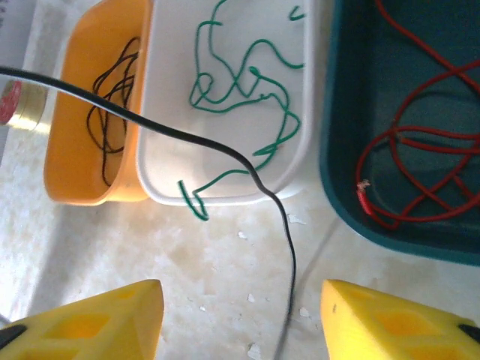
As pictured, is the orange tray at pixel (75,75) to the right or the left of the gripper fingers?
Answer:
left
In the camera frame, which vertical direction should the end effector take to avoid the orange tray at pixel (75,75): down or up?
Answer:
down
Along the image's horizontal axis, which side of the jaws does the white tray at pixel (172,150) fall on?
Answer:
left
Vertically in the frame, which direction is the white tray at pixel (172,150) from the orange tray at pixel (75,75): down or up?
Answer:
down
